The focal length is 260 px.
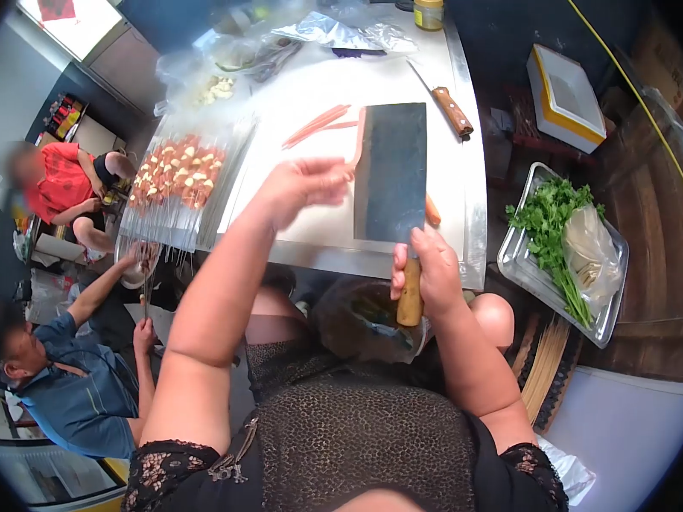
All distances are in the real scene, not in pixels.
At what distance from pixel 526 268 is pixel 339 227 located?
1.519 feet

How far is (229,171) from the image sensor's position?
47.8 centimetres

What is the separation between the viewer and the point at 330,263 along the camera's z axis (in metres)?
0.424

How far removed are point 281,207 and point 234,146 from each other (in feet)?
0.995

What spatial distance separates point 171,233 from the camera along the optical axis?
47.4 cm

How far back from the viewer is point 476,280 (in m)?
0.348

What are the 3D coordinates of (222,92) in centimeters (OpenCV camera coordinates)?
(-31.7, -44.1, 55.3)

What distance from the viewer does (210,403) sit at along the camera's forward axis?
227 mm

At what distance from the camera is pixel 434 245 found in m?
0.292

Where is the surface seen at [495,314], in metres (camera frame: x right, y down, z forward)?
(0.240, 0.092, 0.351)

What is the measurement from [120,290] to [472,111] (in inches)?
46.28

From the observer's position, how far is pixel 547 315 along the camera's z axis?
531 millimetres

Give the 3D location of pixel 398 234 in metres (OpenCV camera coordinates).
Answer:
(0.071, -0.027, 0.322)

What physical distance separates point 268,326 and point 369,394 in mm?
266

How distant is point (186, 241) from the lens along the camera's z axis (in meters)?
0.459

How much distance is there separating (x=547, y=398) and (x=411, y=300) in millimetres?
638

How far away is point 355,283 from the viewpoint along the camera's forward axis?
26.11 inches

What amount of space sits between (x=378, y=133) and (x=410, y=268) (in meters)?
0.181
